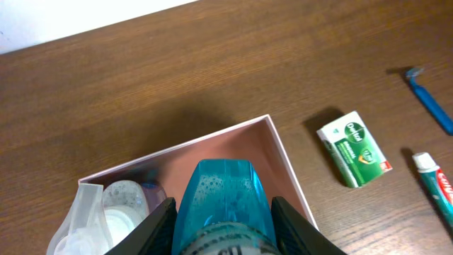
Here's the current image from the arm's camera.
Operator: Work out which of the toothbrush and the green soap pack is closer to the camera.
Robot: The green soap pack
